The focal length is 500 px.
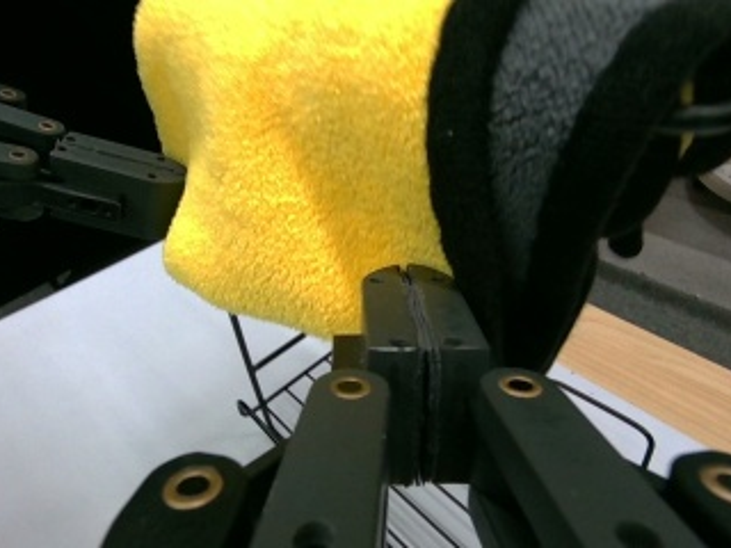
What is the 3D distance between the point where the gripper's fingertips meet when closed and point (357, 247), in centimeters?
3.2

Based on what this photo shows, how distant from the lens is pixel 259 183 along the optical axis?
0.463 feet

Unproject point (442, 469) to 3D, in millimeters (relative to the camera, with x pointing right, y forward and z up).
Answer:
(12, 81, -32)

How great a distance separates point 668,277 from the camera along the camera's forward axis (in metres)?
1.33

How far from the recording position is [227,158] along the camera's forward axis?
0.467 ft

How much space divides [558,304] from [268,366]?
311 millimetres

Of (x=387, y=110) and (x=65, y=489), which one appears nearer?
(x=387, y=110)

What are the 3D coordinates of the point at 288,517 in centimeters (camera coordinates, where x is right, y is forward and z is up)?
(-0.7, 4.7, -2.3)

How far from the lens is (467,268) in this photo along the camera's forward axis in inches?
3.98

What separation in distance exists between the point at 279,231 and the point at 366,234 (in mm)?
26

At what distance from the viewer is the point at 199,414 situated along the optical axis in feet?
1.18

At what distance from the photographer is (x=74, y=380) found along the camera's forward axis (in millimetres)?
393

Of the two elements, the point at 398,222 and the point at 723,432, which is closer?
the point at 398,222

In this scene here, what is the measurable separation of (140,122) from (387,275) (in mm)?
1397

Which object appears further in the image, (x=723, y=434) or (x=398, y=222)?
(x=723, y=434)

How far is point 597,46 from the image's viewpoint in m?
0.09

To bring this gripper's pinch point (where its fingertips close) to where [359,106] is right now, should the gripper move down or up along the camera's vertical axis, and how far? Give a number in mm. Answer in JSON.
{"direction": "up", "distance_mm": 47}

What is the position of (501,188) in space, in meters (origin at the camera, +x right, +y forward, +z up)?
(0.029, 0.106, 0.018)

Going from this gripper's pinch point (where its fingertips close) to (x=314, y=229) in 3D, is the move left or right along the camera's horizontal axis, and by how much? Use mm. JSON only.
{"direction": "left", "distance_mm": 22}

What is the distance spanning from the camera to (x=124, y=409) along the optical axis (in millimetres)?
367

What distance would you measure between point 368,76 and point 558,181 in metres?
0.05

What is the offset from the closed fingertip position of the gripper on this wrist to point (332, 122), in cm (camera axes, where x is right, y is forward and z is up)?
(-1.6, 1.2, 4.5)

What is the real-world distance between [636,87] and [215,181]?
110 millimetres

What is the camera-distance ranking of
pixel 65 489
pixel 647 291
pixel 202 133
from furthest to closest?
pixel 647 291, pixel 65 489, pixel 202 133

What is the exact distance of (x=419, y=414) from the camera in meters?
0.08

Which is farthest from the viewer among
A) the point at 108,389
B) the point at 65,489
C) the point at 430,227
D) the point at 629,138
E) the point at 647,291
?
the point at 647,291

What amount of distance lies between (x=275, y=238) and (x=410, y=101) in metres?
0.06
